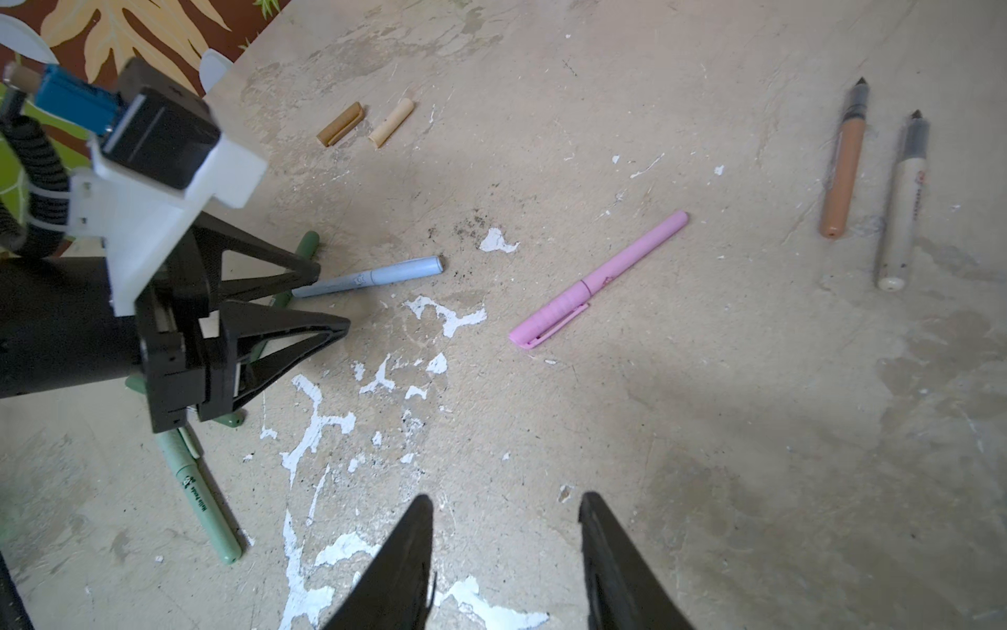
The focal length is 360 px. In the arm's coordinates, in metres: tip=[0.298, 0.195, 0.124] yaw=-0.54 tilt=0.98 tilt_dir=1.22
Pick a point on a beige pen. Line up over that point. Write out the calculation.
Beige pen: pixel (910, 169)
Where the gripper would land: (556, 513)
Offset right in the image ≈ 0.215 m
Offset up in the image ≈ 0.160 m
Image right, in the arm's axes = (cos(yaw), sin(yaw)) = (cos(-0.54), sin(-0.54)) = (0.858, -0.514)
Image up, in the arm's axes = (-sin(yaw), cos(yaw)) = (0.514, 0.858)
Move = offset right × image right + offset up × image up = 0.215 × (0.858, -0.514) + 0.160 × (0.514, 0.858) = (0.267, 0.027) m
New position = tip + move = (0.298, 0.195) + (0.267, 0.027) = (0.565, 0.222) m
Distance to move = √(0.267² + 0.027²) = 0.268 m
Already lined up (within 0.02 m)? 0.268 ≥ 0.02, so no
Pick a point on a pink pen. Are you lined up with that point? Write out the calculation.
Pink pen: pixel (536, 329)
Where the gripper would land: (556, 513)
Offset right in the image ≈ -0.003 m
Offset up in the image ≈ 0.096 m
Image right, in the arm's axes = (cos(yaw), sin(yaw)) = (cos(-0.54), sin(-0.54)) = (0.858, -0.514)
Image up, in the arm's axes = (-sin(yaw), cos(yaw)) = (0.514, 0.858)
Move = offset right × image right + offset up × image up = -0.003 × (0.858, -0.514) + 0.096 × (0.514, 0.858) = (0.047, 0.084) m
New position = tip + move = (0.298, 0.195) + (0.047, 0.084) = (0.345, 0.279) m
Distance to move = √(0.047² + 0.084²) = 0.096 m
Lined up (within 0.02 m)? 0.096 ≥ 0.02, so no
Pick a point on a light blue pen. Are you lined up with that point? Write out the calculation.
Light blue pen: pixel (417, 268)
Where the gripper would land: (556, 513)
Offset right in the image ≈ -0.092 m
Offset up in the image ≈ 0.155 m
Image right, in the arm's axes = (cos(yaw), sin(yaw)) = (cos(-0.54), sin(-0.54)) = (0.858, -0.514)
Image up, in the arm's axes = (-sin(yaw), cos(yaw)) = (0.514, 0.858)
Move = offset right × image right + offset up × image up = -0.092 × (0.858, -0.514) + 0.155 × (0.514, 0.858) = (0.001, 0.180) m
New position = tip + move = (0.298, 0.195) + (0.001, 0.180) = (0.299, 0.375) m
Distance to move = √(0.001² + 0.180²) = 0.180 m
Lined up (within 0.02 m)? 0.180 ≥ 0.02, so no
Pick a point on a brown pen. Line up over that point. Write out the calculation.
Brown pen: pixel (855, 119)
Where the gripper would land: (556, 513)
Offset right in the image ≈ 0.206 m
Offset up in the image ≈ 0.204 m
Image right, in the arm's axes = (cos(yaw), sin(yaw)) = (cos(-0.54), sin(-0.54)) = (0.858, -0.514)
Image up, in the arm's axes = (-sin(yaw), cos(yaw)) = (0.514, 0.858)
Move = offset right × image right + offset up × image up = 0.206 × (0.858, -0.514) + 0.204 × (0.514, 0.858) = (0.282, 0.069) m
New position = tip + move = (0.298, 0.195) + (0.282, 0.069) = (0.580, 0.264) m
Distance to move = √(0.282² + 0.069²) = 0.290 m
Already lined up (within 0.02 m)? 0.290 ≥ 0.02, so no
